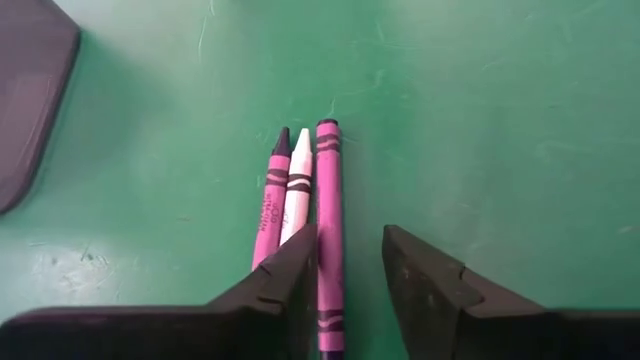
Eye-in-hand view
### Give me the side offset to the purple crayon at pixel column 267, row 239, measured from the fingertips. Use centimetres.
3.0 centimetres to the left

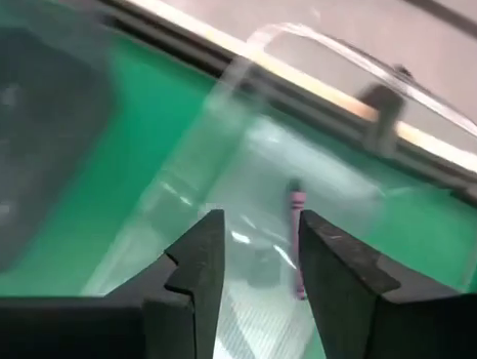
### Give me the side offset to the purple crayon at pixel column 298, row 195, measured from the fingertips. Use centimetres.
4.0 centimetres to the right

